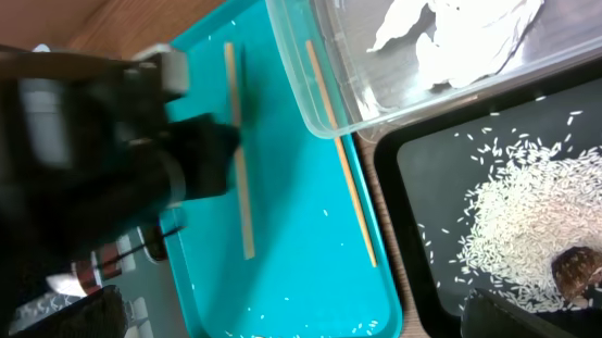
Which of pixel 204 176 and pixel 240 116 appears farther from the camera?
pixel 240 116

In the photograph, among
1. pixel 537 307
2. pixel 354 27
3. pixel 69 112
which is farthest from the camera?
pixel 354 27

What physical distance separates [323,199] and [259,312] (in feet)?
0.557

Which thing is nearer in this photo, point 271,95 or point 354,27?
point 354,27

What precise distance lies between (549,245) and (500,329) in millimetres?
252

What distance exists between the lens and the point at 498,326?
7.9 cm

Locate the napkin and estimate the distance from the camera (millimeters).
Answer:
(459,26), 280 millimeters

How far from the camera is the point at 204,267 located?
1.537 feet

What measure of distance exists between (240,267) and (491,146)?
309 mm

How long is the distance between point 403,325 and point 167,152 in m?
0.271

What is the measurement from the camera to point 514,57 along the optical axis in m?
0.276

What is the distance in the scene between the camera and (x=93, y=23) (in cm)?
56.5

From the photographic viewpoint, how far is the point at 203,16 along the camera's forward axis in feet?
1.477

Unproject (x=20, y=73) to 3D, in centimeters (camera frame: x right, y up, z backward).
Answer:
(-14.1, 4.8, -17.3)

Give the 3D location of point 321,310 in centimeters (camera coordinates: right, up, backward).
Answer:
(2.2, -15.6, -38.5)

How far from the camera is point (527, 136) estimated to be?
0.285 meters

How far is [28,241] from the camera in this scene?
188mm

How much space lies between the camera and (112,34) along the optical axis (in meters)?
0.544
